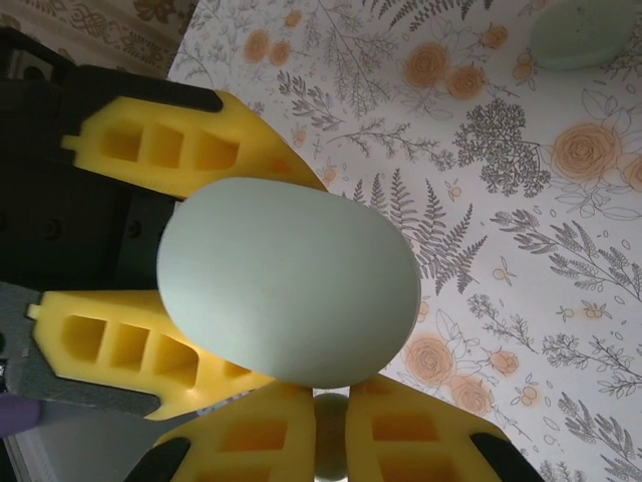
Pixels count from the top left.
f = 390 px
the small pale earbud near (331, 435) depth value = 7.9 cm
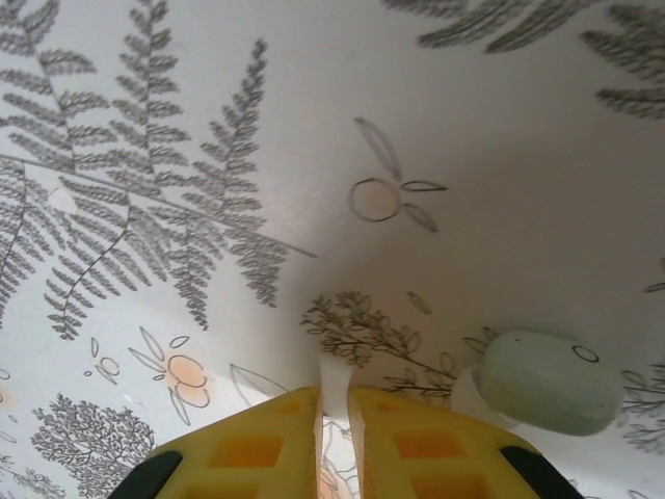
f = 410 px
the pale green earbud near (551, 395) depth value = 6.9 cm
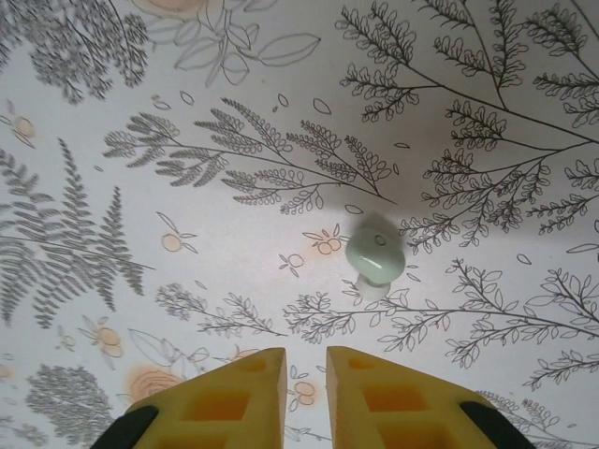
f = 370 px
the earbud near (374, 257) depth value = 12.1 cm
